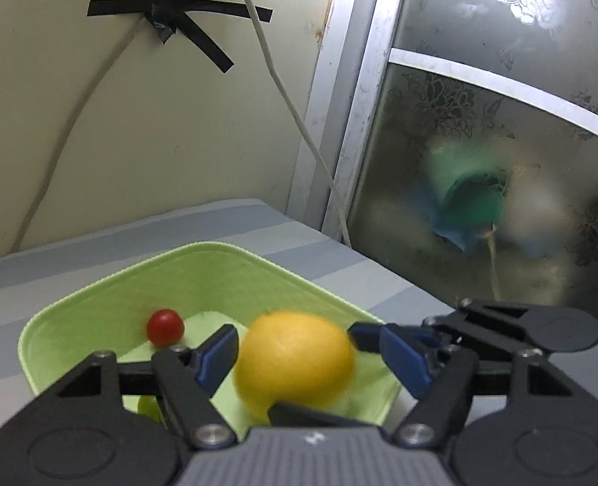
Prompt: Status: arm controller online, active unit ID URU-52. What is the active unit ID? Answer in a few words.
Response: URU-52

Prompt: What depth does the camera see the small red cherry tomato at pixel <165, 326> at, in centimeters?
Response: 20.7 cm

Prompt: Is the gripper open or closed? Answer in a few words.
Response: The gripper is open.

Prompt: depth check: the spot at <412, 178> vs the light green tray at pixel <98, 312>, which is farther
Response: the spot at <412, 178>

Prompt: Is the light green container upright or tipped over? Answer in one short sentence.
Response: The light green container is upright.

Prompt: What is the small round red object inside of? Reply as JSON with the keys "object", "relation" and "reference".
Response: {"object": "small round red object", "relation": "in", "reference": "light green container"}

